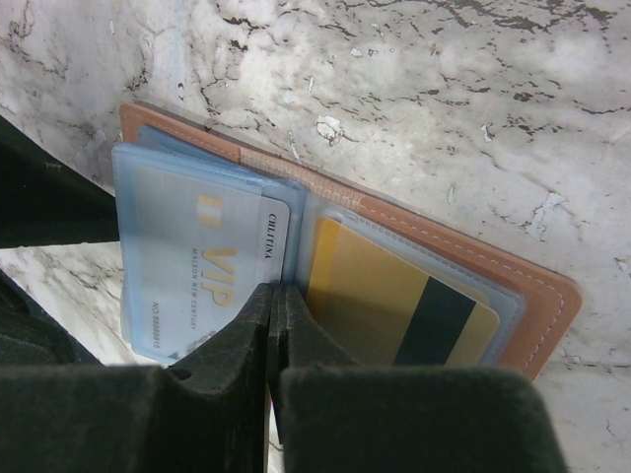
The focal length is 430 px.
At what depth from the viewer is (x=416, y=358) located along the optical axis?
0.125 metres

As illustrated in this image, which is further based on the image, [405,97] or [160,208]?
[160,208]

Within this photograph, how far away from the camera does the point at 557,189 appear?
0.313 feet

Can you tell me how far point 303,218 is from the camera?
0.436 ft

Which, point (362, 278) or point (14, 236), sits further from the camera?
point (14, 236)

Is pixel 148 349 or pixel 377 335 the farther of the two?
pixel 148 349

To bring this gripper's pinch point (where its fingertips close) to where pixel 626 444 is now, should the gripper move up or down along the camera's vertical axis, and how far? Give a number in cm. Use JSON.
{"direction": "down", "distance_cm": 3.2}

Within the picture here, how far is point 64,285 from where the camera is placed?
0.271m

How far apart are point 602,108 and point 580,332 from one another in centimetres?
5.2

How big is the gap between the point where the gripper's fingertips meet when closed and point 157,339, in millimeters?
64

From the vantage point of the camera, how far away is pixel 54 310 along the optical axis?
11.79 inches

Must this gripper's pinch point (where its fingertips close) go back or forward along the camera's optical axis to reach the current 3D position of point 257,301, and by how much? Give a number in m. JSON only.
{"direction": "back", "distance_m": 0.027}

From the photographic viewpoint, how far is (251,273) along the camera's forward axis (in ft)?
0.480

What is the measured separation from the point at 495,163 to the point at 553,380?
5.9cm

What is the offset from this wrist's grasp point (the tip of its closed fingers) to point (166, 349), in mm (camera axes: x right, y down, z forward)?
(-50, 28, 29)

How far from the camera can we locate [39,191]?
153mm

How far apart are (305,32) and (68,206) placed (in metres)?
0.109

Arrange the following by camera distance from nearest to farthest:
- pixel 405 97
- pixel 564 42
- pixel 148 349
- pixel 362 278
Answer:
pixel 564 42 < pixel 405 97 < pixel 362 278 < pixel 148 349

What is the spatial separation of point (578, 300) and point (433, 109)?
0.056m

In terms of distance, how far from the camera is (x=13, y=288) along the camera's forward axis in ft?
1.114

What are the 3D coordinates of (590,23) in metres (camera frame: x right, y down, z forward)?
(0.052, -0.040, 0.082)

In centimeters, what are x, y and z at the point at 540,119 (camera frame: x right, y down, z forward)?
(4.8, -2.5, 9.2)

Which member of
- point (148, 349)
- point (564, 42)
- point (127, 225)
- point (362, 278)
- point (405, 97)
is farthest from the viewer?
point (148, 349)

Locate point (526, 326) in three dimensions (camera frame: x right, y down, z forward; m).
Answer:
(0.053, 0.022, 0.108)

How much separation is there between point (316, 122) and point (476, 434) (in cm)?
10.3

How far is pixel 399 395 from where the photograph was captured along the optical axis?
3.3cm
